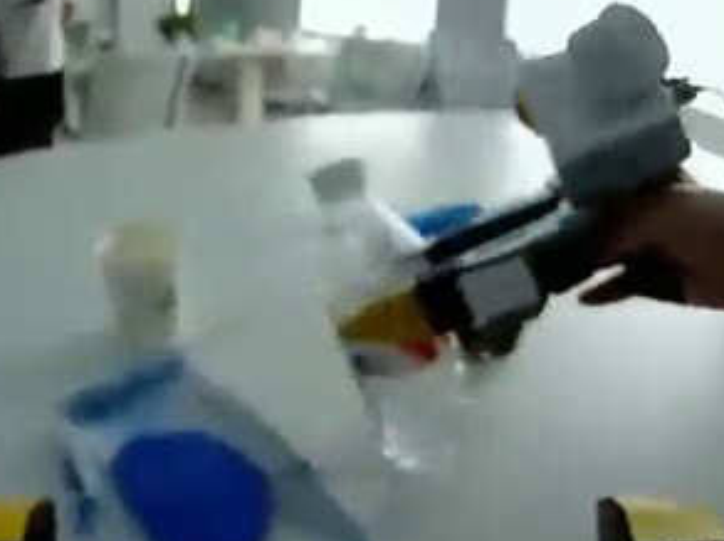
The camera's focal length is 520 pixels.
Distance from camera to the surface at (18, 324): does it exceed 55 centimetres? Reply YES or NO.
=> NO
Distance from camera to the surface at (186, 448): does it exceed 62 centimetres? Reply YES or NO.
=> NO
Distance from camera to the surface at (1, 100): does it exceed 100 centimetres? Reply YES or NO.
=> YES
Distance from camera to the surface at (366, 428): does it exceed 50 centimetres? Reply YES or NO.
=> NO
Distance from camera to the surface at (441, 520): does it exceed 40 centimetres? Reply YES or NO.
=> NO
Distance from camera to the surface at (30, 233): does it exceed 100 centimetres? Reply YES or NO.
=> NO
